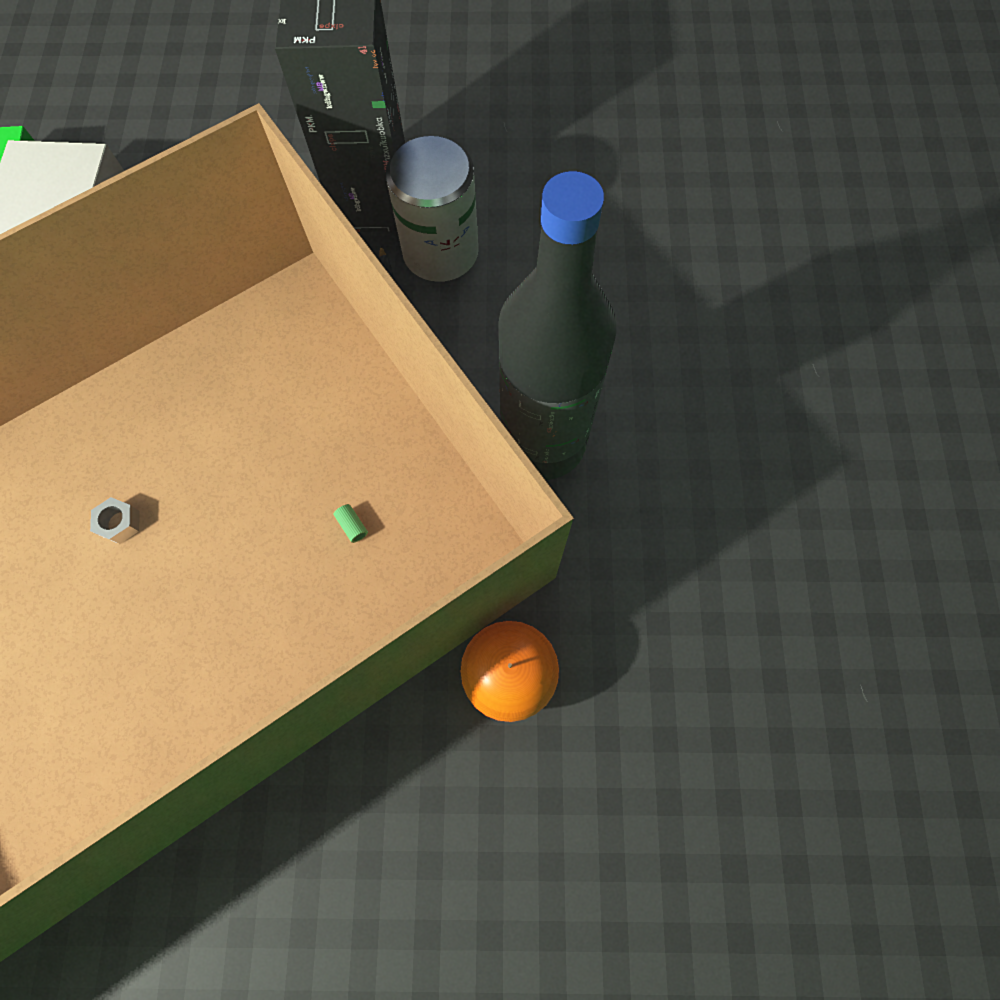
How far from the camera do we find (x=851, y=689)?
1.856 feet

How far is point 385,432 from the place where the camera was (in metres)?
0.637

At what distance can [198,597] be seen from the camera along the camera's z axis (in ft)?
1.939

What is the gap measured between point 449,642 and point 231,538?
214mm

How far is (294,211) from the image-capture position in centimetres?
64.2

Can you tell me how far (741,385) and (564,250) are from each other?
340mm

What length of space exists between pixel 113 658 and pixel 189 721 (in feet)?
0.274

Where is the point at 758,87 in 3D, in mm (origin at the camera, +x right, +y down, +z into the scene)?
(276, -440, 763)

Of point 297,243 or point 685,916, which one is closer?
point 685,916

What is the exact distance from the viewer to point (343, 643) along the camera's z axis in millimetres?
578

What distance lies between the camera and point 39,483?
624mm

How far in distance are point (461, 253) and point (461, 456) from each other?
19.0 cm

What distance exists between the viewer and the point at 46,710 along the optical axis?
56.4 centimetres

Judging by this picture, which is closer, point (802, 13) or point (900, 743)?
point (900, 743)

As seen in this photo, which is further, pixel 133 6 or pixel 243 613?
pixel 133 6

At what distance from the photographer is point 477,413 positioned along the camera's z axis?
1.565ft

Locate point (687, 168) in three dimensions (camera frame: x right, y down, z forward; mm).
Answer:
(191, -338, 730)
